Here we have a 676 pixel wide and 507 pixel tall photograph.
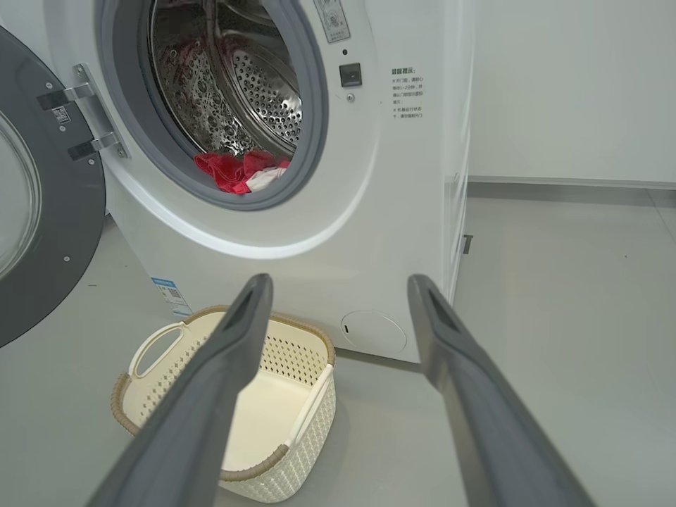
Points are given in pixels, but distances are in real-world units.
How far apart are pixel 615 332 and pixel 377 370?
37.2 centimetres

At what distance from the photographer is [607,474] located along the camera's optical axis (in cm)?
37.2

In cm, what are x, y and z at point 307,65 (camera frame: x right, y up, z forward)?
(-3.0, 18.2, 34.8)

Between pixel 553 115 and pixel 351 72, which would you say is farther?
pixel 553 115

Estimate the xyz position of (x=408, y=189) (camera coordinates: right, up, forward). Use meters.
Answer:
(0.072, 0.066, 0.369)

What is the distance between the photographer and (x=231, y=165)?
0.512 metres

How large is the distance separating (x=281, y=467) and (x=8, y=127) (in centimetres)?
49.0

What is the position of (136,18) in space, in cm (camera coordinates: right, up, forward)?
(-23.0, 26.8, 39.9)

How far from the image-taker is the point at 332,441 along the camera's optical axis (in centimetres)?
49.8

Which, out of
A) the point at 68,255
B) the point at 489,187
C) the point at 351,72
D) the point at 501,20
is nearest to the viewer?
the point at 351,72

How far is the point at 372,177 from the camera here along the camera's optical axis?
377 mm

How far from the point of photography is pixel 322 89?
355mm

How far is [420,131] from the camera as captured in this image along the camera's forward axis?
332mm

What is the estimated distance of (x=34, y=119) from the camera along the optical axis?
0.399 m

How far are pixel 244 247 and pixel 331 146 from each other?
22.0 cm

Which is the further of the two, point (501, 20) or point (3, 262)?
point (501, 20)

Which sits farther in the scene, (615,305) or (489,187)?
(489,187)

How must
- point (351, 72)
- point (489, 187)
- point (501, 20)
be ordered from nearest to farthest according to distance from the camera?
point (351, 72), point (501, 20), point (489, 187)

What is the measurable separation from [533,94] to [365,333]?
27.23 inches

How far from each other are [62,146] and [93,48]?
122 mm

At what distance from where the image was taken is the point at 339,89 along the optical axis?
349 mm

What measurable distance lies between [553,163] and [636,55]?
25.4 centimetres

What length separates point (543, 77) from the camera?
2.609 feet
